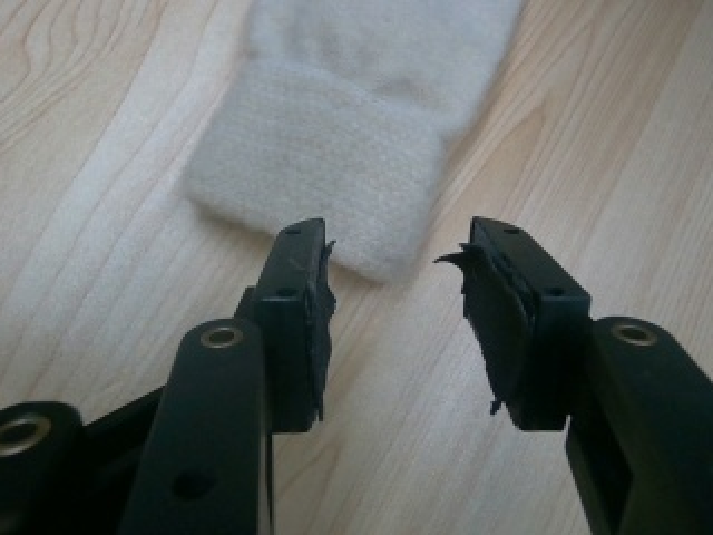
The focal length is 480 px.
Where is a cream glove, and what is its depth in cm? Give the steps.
Location: (353, 96)
Edges: (248, 56), (451, 141)
Size in the image = sqrt((451 - 248)^2 + (141 - 56)^2) = 220 px
Actual size ≈ 7.8 cm
Distance from the camera = focal length * actual size / size in the image = 480 * 7.8 / 220 = 17.0 cm
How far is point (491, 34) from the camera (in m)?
0.19
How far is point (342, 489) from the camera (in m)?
0.14
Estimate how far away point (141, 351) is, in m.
0.14
